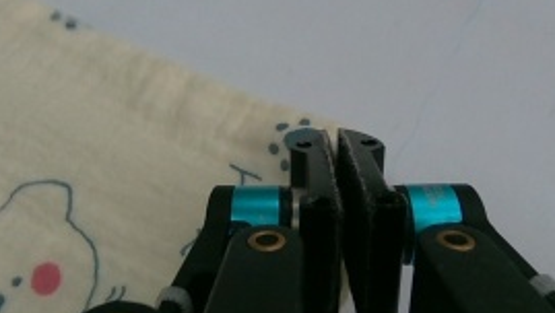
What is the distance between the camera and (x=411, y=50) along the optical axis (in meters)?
0.161

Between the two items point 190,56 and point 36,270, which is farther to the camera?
point 190,56

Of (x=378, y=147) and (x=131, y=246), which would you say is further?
(x=131, y=246)

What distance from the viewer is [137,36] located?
16.2 cm

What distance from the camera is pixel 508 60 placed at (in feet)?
0.523

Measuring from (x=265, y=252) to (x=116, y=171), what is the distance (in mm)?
66

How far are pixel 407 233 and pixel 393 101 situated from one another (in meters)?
0.079

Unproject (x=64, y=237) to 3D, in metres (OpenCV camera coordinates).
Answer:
(-0.058, 0.022, 0.123)

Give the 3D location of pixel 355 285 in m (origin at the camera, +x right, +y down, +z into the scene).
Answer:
(0.015, 0.024, 0.084)

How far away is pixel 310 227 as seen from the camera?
3.10 inches

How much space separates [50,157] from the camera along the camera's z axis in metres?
0.121

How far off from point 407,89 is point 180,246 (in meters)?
0.091

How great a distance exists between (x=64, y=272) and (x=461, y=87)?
0.135 metres

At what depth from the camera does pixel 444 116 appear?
14.6 cm

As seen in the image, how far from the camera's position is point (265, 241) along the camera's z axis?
73 mm

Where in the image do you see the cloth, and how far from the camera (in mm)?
[36, 155], 125 mm

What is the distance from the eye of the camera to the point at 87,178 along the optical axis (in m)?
0.117

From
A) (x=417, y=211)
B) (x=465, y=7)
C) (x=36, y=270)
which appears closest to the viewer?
(x=417, y=211)
